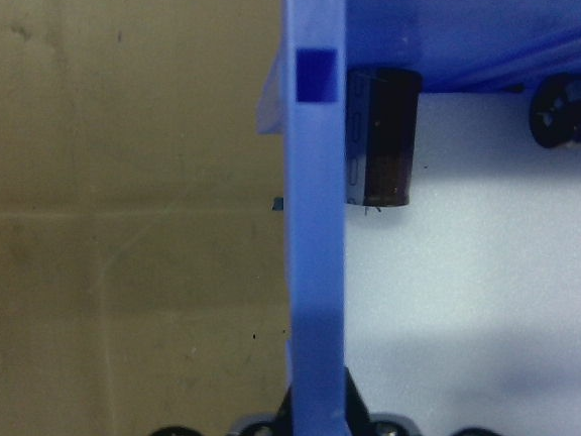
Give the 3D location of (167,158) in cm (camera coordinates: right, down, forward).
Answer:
(-8.6, -4.2, 32.9)

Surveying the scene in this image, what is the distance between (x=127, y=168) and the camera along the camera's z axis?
32.7 centimetres

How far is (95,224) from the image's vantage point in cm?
33.3

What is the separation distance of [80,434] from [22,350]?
0.272 ft

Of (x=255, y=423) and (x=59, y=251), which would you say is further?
(x=59, y=251)

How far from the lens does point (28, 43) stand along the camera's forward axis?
0.991ft

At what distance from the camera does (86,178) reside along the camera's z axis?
32.5 cm

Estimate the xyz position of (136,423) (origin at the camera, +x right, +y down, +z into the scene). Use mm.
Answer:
(-124, 165, 371)

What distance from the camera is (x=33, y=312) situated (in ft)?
1.118

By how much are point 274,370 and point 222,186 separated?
0.156m

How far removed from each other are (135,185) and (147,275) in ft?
0.221

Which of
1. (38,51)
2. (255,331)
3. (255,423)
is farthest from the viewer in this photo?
(255,331)

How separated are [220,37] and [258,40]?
1.02 inches

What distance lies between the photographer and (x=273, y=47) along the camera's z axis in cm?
32.2

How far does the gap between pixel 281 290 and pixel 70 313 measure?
0.159 m

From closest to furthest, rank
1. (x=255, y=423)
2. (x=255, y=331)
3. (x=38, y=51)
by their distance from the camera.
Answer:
(x=255, y=423) → (x=38, y=51) → (x=255, y=331)

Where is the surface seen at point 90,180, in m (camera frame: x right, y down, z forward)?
(-0.140, -0.026, 0.326)

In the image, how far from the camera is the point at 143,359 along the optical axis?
36.0cm

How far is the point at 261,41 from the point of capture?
0.320m

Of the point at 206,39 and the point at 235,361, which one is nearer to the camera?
the point at 206,39

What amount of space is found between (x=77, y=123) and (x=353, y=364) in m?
0.242

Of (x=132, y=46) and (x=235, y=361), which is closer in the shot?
(x=132, y=46)

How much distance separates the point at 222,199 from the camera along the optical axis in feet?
1.116
